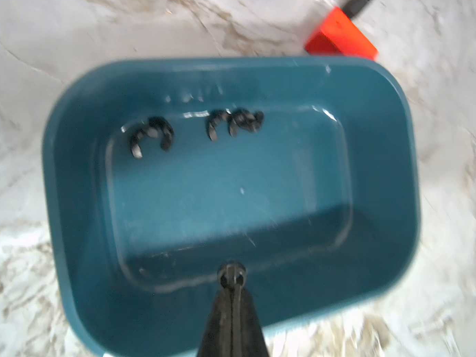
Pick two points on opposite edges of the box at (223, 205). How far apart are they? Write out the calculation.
Real size: about 23.5 cm
Edges: (49, 224), (418, 186)
Apparent size = sqrt((418 - 49)^2 + (224 - 186)^2) = 371 px
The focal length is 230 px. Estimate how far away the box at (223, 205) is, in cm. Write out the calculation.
Depth = focal length * real size / apparent size = 230 * 23.5 / 371 = 14.6 cm
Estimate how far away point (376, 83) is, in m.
0.167
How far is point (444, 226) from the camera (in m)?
0.267
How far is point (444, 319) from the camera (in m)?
0.267
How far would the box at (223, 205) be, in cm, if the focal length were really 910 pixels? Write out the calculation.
Depth = focal length * real size / apparent size = 910 * 23.5 / 371 = 57.6 cm
